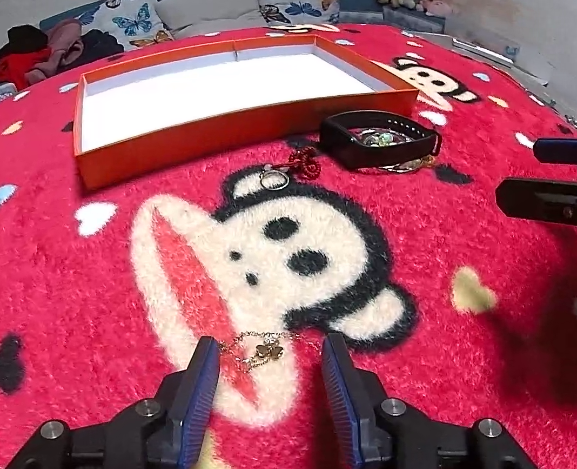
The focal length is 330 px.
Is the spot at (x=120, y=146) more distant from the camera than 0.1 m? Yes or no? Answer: Yes.
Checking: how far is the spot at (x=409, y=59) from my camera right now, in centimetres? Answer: Roughly 43.6 cm from the viewpoint.
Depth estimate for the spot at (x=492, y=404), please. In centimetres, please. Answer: The camera is 11.9 cm from the spot at (x=492, y=404).
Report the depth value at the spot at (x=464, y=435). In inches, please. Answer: I'd say 2.6 in.
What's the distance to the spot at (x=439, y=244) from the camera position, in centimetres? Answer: Estimated at 18.4 cm.
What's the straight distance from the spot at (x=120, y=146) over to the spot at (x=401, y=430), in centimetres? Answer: Somewhere around 21.1 cm.
